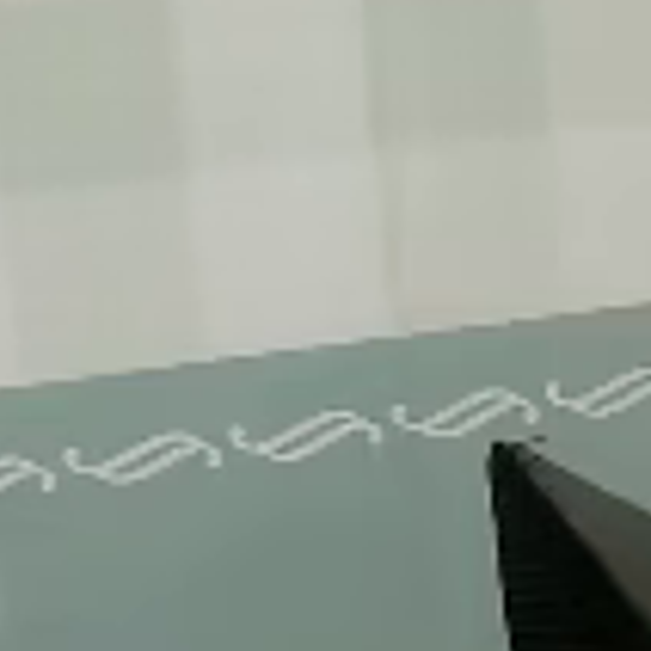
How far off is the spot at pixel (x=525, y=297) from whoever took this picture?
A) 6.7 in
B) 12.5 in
B

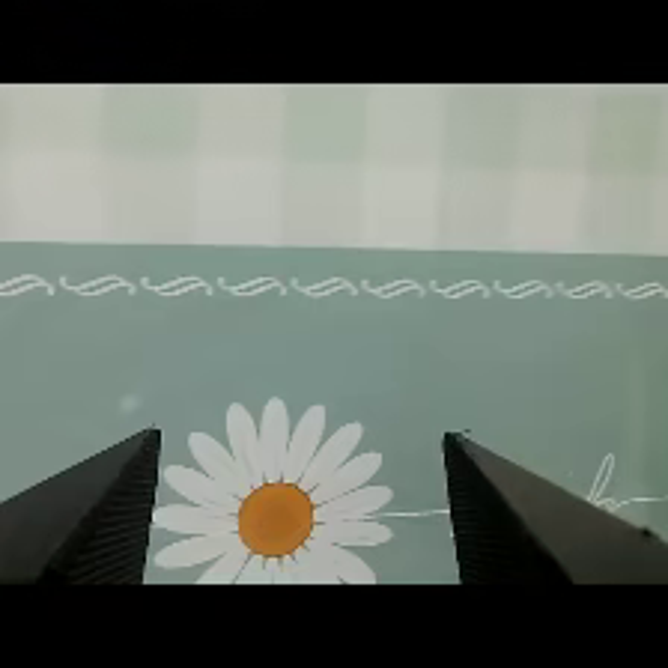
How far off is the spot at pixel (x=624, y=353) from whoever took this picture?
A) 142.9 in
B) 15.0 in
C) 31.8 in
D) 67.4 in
B

